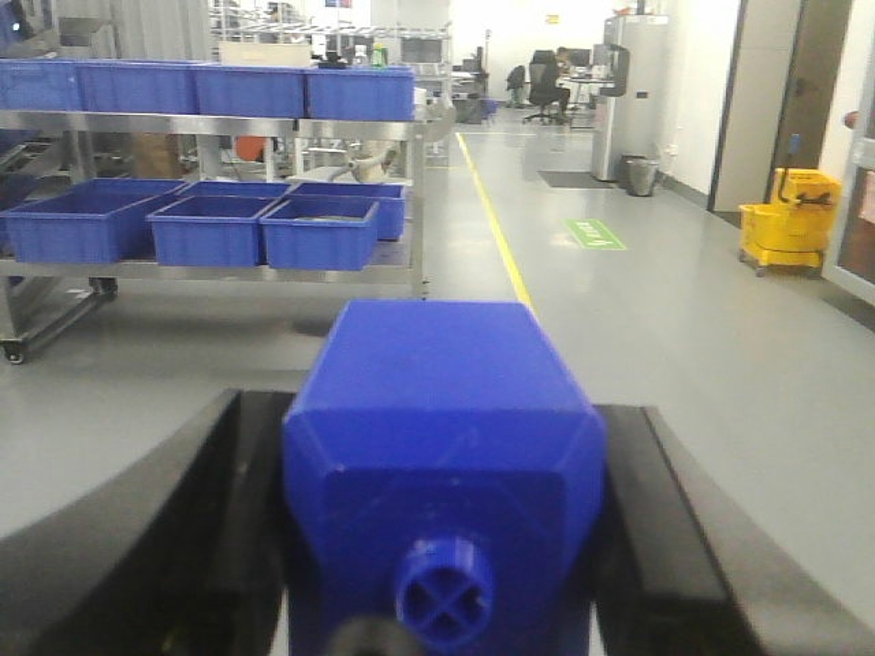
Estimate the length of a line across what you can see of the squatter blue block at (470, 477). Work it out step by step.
True span ≈ 4.0 cm
Edges: (283, 475), (604, 480)
Span in pixels = √((604 - 283)² + (480 - 475)²) = 321 px
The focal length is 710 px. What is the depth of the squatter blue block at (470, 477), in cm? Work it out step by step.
Distance = focal length × true span / span in pixels = 710 × 4.0 / 321 = 8.8 cm
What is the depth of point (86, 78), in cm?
221.9
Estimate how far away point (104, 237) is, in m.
2.226
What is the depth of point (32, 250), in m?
2.256
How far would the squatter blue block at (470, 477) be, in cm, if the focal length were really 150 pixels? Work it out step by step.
Distance = focal length × true span / span in pixels = 150 × 4.0 / 321 = 1.9 cm
